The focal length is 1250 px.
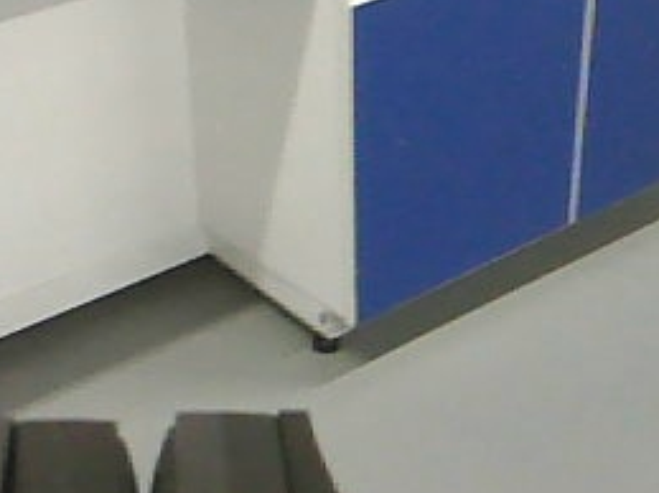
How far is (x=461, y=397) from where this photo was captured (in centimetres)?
162.9

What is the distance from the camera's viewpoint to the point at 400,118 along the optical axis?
153.2cm

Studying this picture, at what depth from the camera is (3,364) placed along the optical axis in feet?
5.649

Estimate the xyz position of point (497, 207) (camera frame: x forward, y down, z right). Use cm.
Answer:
(170.8, -5.4, 21.9)

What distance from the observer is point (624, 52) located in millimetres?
1751

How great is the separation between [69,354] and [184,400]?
206mm

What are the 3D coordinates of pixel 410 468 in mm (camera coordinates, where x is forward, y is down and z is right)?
(1513, 259, 92)

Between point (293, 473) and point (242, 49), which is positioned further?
point (242, 49)

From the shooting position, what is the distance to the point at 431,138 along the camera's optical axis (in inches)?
62.13

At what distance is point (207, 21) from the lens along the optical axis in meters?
1.654

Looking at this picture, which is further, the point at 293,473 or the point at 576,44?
the point at 576,44

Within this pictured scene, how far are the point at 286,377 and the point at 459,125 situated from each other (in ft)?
1.310

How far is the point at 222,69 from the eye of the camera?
1668 millimetres

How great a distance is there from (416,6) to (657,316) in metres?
0.582

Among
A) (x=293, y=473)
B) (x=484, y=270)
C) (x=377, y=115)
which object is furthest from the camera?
(x=484, y=270)

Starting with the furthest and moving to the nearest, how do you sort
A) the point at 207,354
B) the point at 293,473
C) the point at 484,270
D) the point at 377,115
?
the point at 484,270 > the point at 207,354 > the point at 377,115 > the point at 293,473

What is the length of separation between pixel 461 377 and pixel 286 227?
296mm

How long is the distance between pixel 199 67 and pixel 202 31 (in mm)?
58

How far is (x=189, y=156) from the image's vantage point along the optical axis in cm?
180.5

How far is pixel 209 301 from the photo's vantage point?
1.842 meters

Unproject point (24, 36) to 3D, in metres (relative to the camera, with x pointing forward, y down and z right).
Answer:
(1.561, -0.270, -0.389)

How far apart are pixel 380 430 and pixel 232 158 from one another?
0.425m
